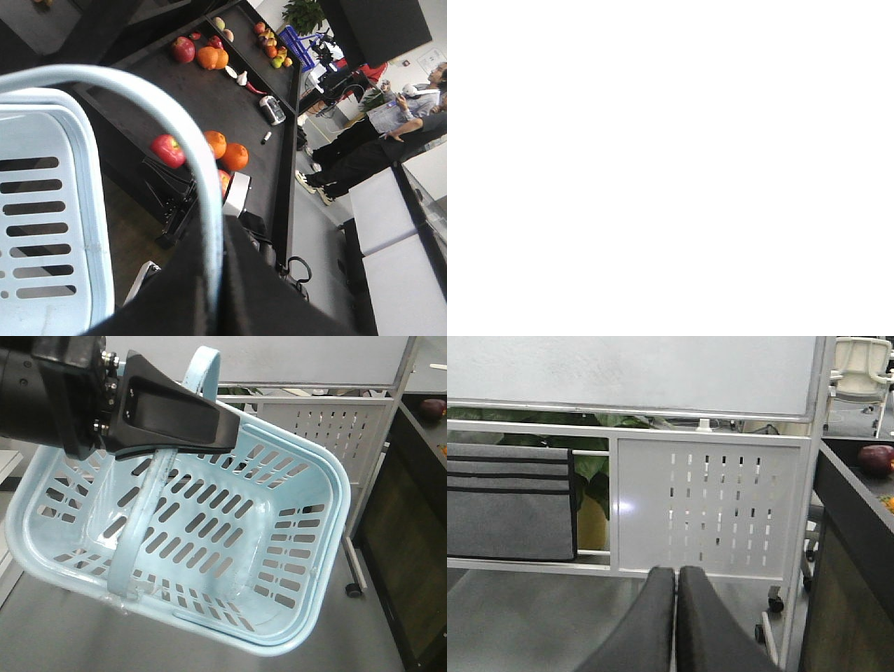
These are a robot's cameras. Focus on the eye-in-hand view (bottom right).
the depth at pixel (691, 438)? About 101 cm.
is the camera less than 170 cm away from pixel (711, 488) Yes.
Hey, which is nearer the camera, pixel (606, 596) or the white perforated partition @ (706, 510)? The white perforated partition @ (706, 510).
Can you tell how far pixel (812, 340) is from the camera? About 91 cm.
